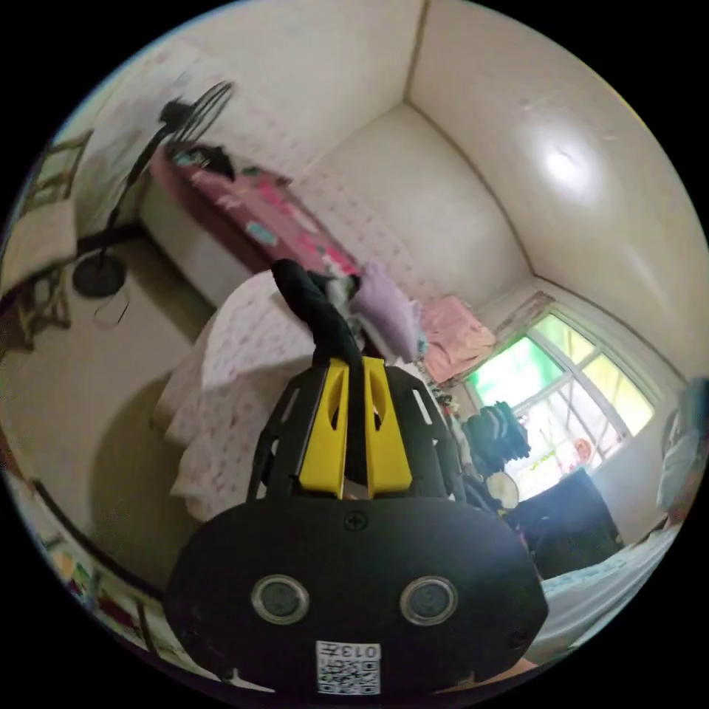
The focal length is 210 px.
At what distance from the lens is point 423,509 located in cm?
4.7

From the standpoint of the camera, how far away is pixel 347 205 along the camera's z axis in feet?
7.54

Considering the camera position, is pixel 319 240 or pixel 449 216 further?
pixel 449 216

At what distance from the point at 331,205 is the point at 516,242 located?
2.75 m

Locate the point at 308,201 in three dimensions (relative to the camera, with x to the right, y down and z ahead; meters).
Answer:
(-0.659, -2.100, 2.237)

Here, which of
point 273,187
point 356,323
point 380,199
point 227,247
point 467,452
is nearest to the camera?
point 356,323

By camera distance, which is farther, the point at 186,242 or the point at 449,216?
the point at 449,216

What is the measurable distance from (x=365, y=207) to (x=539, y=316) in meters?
2.70

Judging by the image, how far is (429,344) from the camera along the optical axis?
2.38 meters

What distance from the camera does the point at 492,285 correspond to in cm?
275.2

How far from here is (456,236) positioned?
2.41 metres

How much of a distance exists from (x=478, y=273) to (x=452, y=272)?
43.0cm

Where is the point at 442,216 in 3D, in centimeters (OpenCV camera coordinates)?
(114.9, -194.3, 227.6)

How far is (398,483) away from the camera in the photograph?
6.1 centimetres

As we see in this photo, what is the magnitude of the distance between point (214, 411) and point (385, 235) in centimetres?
293.0

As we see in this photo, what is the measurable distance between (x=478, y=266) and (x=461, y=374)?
5.526ft

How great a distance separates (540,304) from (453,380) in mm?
1657

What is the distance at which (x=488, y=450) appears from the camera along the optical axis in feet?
3.50

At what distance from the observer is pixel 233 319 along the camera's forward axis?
0.40 meters

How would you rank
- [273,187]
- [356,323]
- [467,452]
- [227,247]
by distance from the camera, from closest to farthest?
[356,323] → [227,247] → [467,452] → [273,187]

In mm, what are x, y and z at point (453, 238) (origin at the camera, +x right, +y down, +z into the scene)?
(1345, -1701, 2436)

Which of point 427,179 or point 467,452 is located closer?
point 467,452

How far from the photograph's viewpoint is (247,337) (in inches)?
16.00
